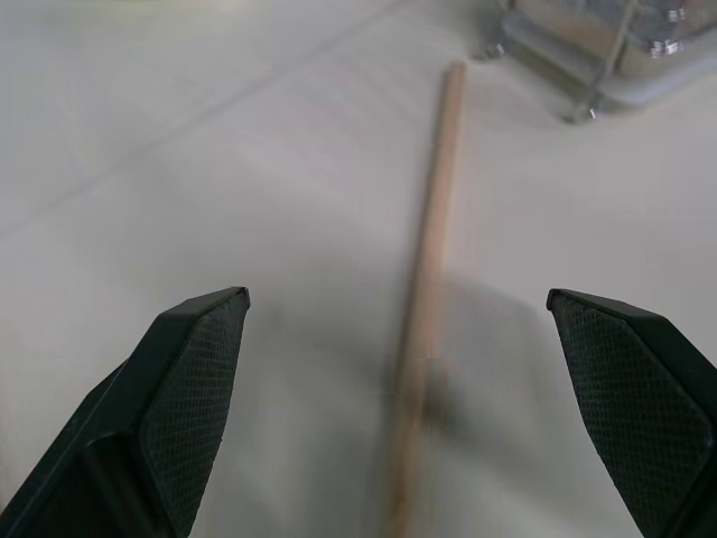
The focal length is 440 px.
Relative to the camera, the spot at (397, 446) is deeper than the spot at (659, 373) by 41 mm.
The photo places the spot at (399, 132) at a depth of 168 mm.
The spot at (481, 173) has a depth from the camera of 152 mm.
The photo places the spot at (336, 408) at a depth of 111 mm.
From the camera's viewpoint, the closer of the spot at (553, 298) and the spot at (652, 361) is the spot at (652, 361).
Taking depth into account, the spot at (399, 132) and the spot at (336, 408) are 106 mm apart.
